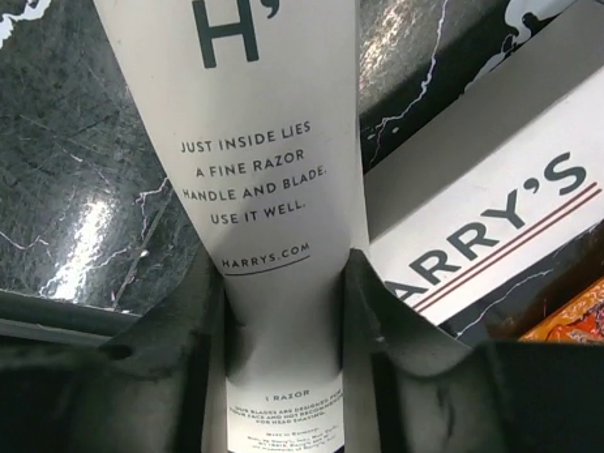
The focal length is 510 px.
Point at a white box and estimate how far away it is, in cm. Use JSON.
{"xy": [583, 120], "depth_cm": 14.6}
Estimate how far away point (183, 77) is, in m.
0.099
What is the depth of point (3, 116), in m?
0.153
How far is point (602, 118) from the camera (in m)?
0.147
